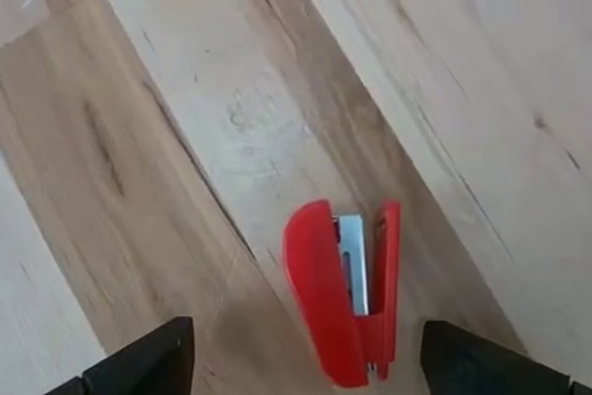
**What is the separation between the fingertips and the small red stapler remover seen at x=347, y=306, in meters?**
0.017 meters

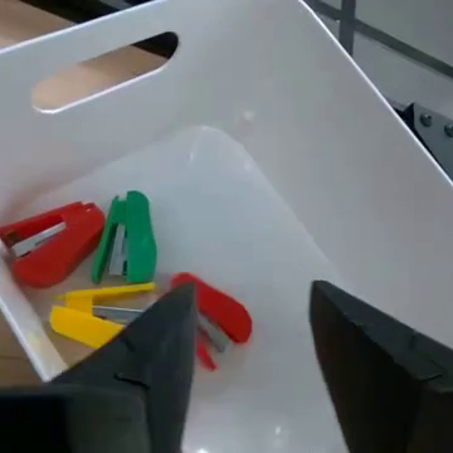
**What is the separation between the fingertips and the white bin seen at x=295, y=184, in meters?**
0.104 meters

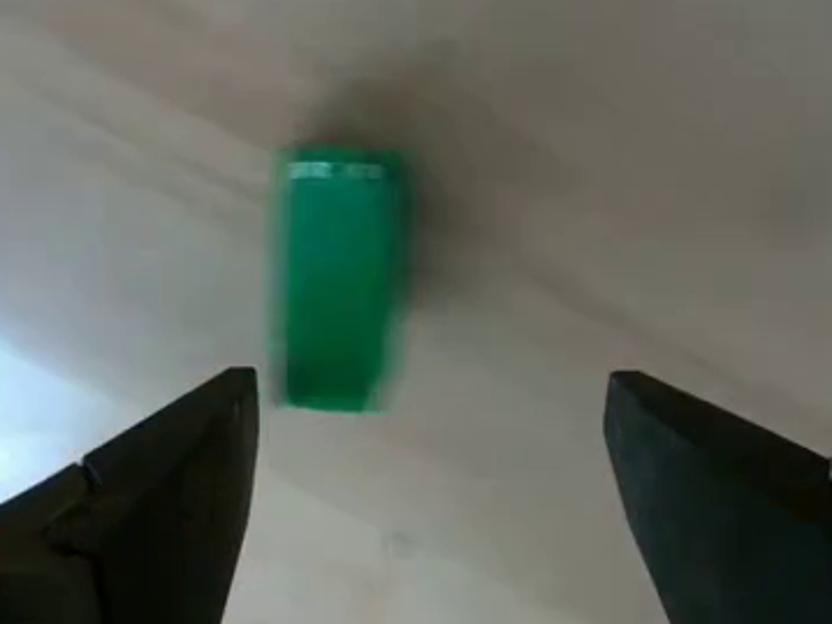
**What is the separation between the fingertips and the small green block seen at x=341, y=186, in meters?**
0.036 meters

